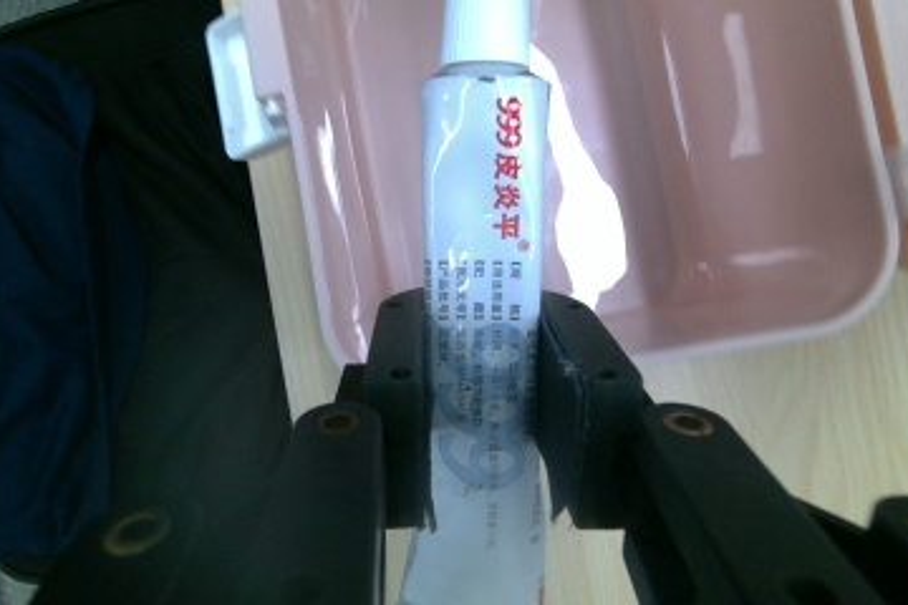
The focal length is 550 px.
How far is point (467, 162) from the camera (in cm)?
8.9
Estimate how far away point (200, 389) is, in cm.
33.8
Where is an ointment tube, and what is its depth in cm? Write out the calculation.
Location: (483, 379)
Endpoints: (428, 302), (539, 303)
Apparent size = √((539 − 428)² + (303 − 302)²) = 111 px
Actual size ≈ 1.9 cm
Depth = focal length × actual size / apparent size = 550 × 1.9 / 111 = 9.4 cm
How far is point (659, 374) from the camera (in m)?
0.274
